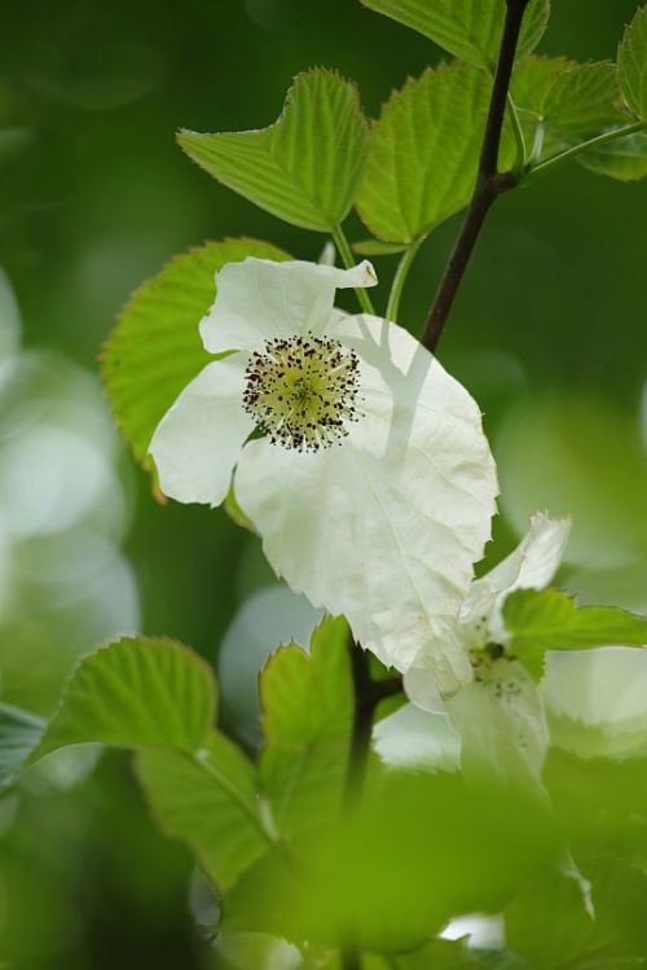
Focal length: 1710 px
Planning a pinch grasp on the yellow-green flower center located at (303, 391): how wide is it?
3 cm

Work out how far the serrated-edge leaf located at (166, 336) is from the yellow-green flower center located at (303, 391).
5 cm

